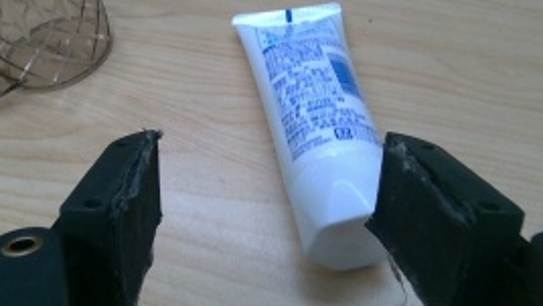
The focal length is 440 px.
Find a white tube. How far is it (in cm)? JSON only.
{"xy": [313, 132], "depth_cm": 16.0}
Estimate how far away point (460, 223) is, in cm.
7.4
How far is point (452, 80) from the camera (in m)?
0.22
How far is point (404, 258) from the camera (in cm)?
9.1
